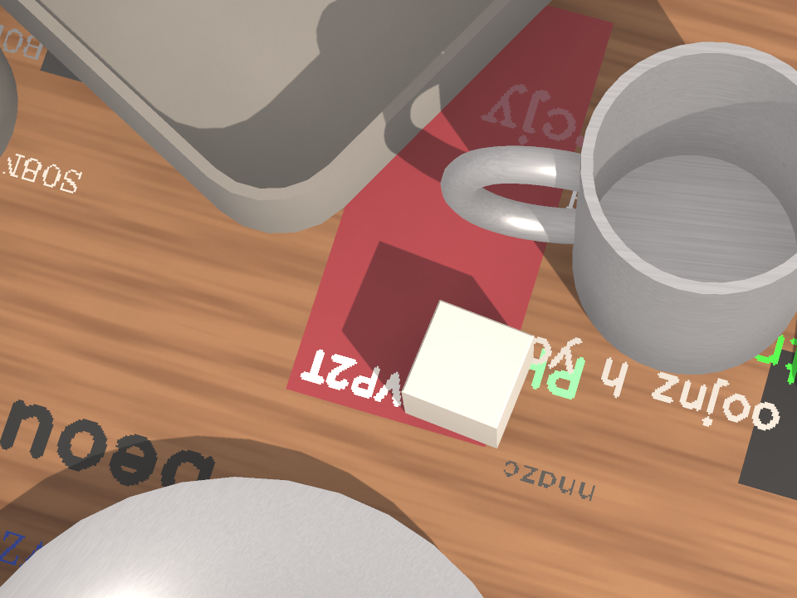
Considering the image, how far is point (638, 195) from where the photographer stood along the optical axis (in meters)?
0.713

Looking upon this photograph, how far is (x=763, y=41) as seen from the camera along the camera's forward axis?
2.389ft

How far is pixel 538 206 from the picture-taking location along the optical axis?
69.4 centimetres

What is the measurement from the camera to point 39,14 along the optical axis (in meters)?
0.705

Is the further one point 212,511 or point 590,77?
point 590,77

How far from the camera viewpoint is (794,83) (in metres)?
0.633

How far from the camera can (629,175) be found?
715mm

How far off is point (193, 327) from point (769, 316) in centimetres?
16.5

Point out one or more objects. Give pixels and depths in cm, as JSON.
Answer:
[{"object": "mug", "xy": [672, 202], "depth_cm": 71.3}]

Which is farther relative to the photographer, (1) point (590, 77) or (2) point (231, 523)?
(1) point (590, 77)

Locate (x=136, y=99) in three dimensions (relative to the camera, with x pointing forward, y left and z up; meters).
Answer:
(0.698, 0.073, 0.056)

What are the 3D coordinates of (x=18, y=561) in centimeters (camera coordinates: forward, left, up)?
(69.8, 10.6, -7.3)

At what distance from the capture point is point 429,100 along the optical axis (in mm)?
710

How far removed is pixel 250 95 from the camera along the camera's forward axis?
0.727 metres

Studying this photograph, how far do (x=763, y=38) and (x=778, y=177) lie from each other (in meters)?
0.052

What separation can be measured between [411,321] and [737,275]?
93mm

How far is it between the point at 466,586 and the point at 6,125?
0.190 metres
